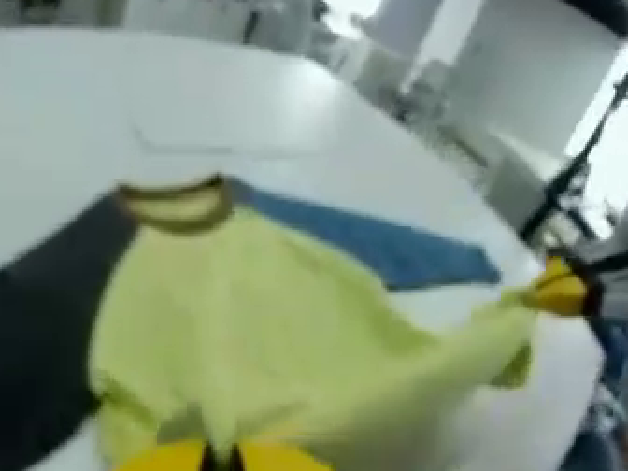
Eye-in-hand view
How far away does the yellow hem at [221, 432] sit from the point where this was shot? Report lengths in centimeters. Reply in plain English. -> The yellow hem at [221, 432] sits about 10.8 centimetres away.
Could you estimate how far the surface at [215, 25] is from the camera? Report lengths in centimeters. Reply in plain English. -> It's roughly 219.6 centimetres from the lens.
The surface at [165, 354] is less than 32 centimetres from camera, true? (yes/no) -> yes
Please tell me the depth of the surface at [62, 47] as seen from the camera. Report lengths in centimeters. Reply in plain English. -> About 61.3 centimetres.
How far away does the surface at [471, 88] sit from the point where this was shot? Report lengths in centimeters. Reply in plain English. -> I'd estimate 454.0 centimetres.
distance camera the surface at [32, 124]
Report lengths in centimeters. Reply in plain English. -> Estimated at 38.8 centimetres.
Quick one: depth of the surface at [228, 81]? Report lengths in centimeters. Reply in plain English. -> Maybe 75.1 centimetres.
